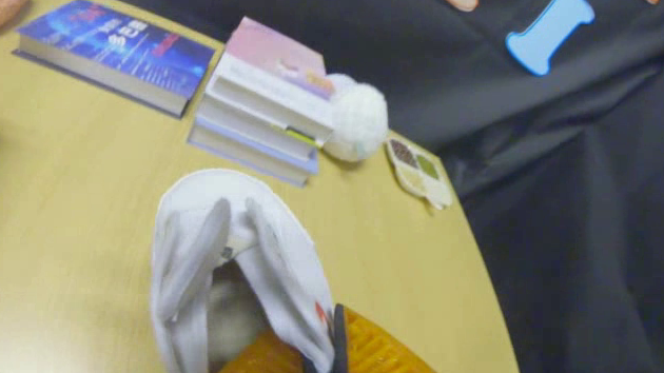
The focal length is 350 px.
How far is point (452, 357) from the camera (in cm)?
35.2
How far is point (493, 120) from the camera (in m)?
0.853
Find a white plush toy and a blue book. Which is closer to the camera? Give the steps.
White plush toy: at (358, 102), depth ≈ 48.1 cm
Blue book: at (213, 137), depth ≈ 38.2 cm
Comparison: 38.2 < 48.1
Closer: blue book
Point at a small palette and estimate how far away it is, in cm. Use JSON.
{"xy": [420, 176], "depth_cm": 63.6}
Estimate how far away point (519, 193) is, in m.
0.998
